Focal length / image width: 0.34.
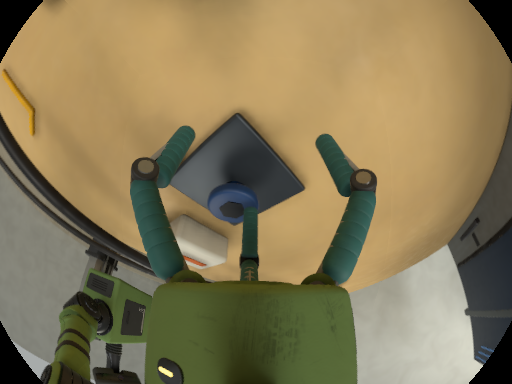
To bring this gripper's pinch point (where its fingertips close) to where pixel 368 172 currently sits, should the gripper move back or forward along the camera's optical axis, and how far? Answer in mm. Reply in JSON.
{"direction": "back", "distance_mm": 58}

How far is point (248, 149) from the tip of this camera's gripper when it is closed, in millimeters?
42

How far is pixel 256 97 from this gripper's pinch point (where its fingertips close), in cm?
6.4

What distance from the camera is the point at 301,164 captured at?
0.614ft

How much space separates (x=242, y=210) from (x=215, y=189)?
1.35 inches

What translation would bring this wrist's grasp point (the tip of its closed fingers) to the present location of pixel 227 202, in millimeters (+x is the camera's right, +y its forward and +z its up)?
(-26, 35, -28)

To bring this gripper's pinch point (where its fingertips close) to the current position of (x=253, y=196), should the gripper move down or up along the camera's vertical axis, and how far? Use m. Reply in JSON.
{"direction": "down", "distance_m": 0.022}

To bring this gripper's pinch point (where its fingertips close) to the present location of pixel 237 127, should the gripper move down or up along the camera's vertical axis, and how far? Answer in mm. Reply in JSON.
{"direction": "up", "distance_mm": 39}

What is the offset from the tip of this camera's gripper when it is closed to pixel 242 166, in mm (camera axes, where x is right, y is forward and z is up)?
(-12, 49, 8)

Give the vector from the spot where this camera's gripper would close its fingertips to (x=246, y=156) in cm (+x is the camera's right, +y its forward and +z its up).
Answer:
(-0.8, 4.1, 1.7)

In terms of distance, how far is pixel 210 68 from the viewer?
0.11 m

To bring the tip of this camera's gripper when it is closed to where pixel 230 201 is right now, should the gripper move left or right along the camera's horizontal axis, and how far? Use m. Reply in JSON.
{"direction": "left", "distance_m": 0.023}

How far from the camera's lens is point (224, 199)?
0.16 meters

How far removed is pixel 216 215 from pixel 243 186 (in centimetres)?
4.7

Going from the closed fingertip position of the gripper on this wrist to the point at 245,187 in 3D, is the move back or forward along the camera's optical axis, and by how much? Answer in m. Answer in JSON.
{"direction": "forward", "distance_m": 0.035}

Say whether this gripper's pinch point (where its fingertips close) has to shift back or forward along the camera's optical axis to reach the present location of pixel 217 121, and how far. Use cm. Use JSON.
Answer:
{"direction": "forward", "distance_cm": 2.0}

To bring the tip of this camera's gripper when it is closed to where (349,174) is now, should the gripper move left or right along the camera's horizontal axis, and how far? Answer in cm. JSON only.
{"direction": "right", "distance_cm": 4.8}

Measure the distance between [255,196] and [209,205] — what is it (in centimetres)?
4.7

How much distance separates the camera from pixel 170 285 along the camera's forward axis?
0.131 feet

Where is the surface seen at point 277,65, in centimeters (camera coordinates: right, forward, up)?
(1.7, 11.3, 10.2)
